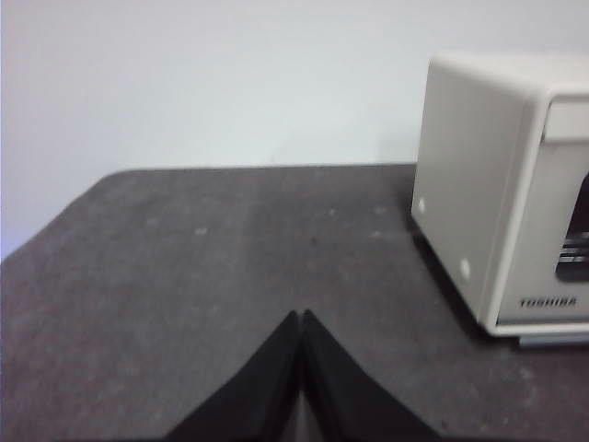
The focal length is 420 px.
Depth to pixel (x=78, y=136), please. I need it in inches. 28.2
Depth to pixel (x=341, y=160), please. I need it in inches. 29.8
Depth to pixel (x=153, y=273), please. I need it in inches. 17.6
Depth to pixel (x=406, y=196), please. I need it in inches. 24.4
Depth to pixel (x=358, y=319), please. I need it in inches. 14.6
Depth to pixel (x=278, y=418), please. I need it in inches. 3.4
